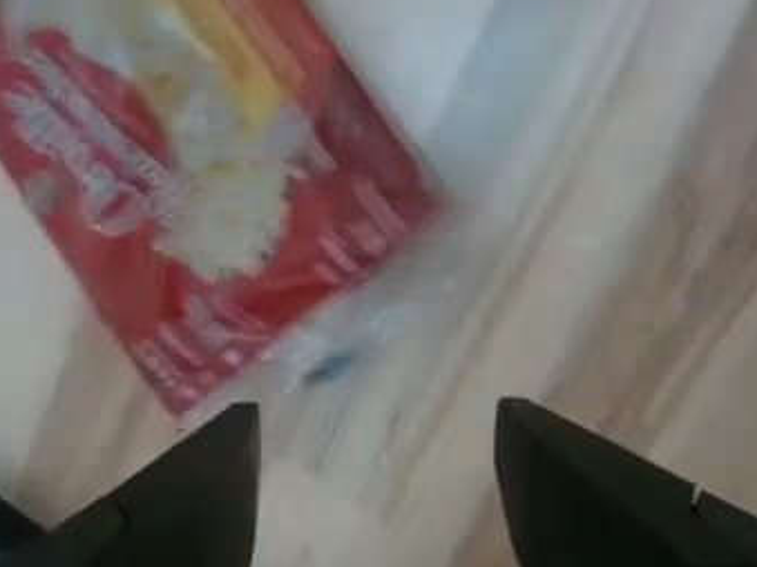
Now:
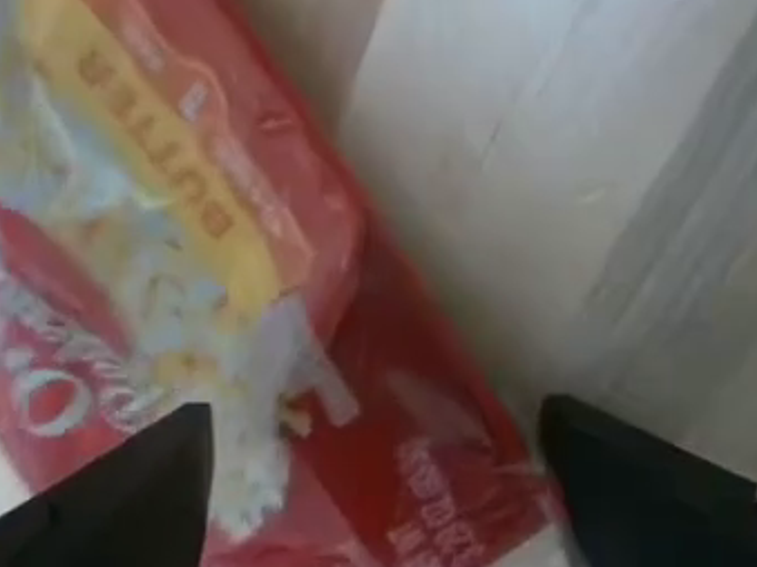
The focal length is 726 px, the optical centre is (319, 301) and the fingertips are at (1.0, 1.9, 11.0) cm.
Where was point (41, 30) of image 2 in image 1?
out of view
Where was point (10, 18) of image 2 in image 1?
out of view
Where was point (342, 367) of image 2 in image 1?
[321, 138]
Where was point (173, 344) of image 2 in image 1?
[206, 157]
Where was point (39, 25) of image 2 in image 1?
out of view
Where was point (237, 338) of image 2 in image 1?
[254, 139]
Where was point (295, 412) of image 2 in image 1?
[296, 166]
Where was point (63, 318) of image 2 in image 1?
[133, 144]
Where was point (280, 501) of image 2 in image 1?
[281, 236]
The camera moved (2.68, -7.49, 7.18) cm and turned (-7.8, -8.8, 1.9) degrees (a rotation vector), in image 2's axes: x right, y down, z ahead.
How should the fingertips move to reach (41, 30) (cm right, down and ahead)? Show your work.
Same point in image 1: out of view, so can't triangulate
Depth by eye ≈ 11.0 cm
Right of the camera = (x − centre x) × depth ÷ focal length = (41 − 319) × 11.0 ÷ 726 = -4.2 cm
Down from the camera = (y − centre y) × depth ÷ focal length = (30 − 301) × 11.0 ÷ 726 = -4.1 cm
From the fingertips = (right, down, depth) − fingertips = (-4.2, -4.1, 11.0) − (1.0, 1.9, 11.0) = (-5.2, -6.0, 0.0) cm
Between the fingers? no
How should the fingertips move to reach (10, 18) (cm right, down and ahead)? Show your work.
Same point in image 1: out of view, so can't triangulate
Depth by eye ≈ 11.4 cm
Right of the camera = (x − centre x) × depth ÷ focal length = (10 − 319) × 11.4 ÷ 726 = -4.9 cm
Down from the camera = (y − centre y) × depth ÷ focal length = (18 − 301) × 11.4 ÷ 726 = -4.4 cm
From the fingertips = (right, down, depth) − fingertips = (-4.9, -4.4, 11.4) − (1.0, 1.9, 11.0) = (-5.9, -6.3, 0.4) cm
Between the fingers? no
